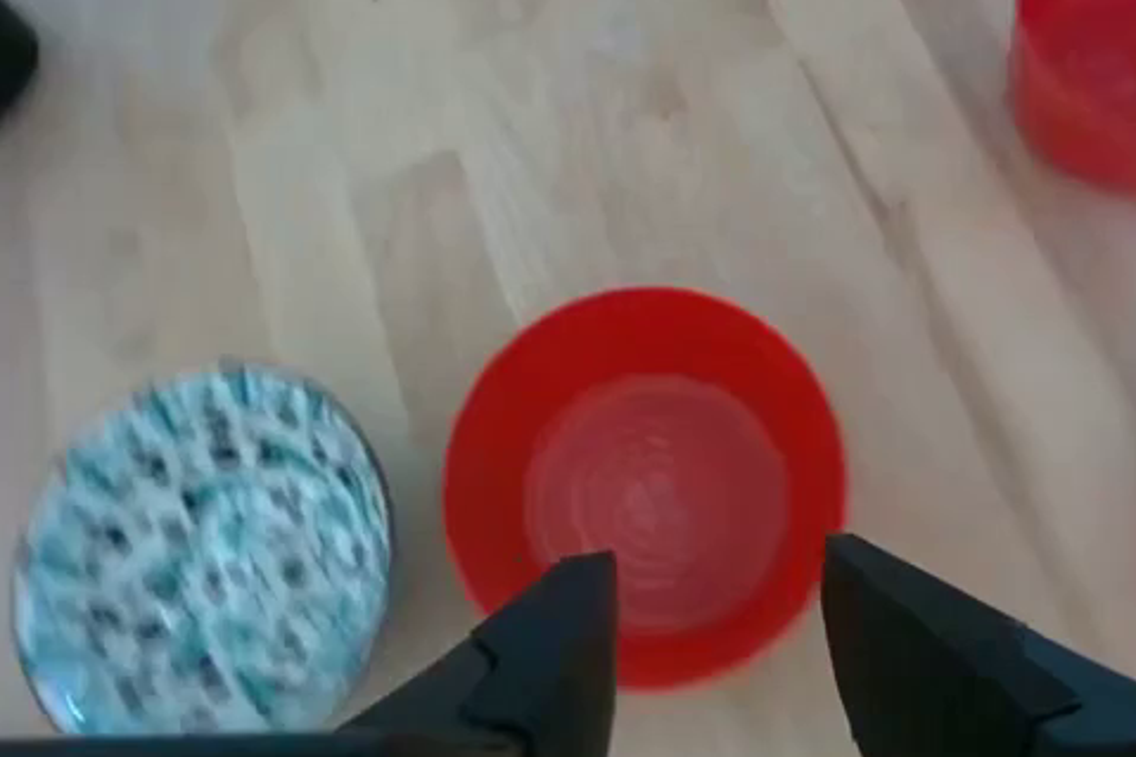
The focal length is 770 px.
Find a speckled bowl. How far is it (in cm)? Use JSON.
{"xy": [202, 546], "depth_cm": 26.7}
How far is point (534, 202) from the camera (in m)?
0.309
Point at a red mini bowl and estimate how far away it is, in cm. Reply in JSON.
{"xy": [643, 485], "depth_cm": 27.3}
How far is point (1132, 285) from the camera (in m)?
0.268
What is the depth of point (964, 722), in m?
0.068
